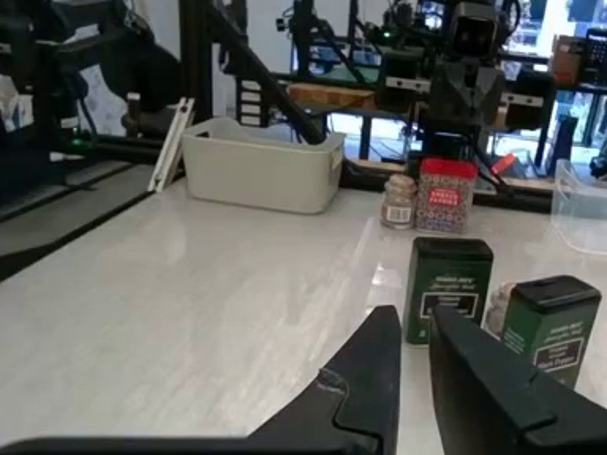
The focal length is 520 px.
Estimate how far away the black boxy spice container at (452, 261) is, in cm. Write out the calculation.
Actual size ≈ 6.0 cm
Edges: (408, 288), (486, 295)
Size in pixels = √((486 − 408)² + (295 − 288)²) = 78 px
Distance from the camera = focal length × actual size / size in pixels = 520 × 6.0 / 78 = 40.0 cm
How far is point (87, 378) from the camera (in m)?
0.34
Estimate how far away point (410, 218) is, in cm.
63.3
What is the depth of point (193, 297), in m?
0.43
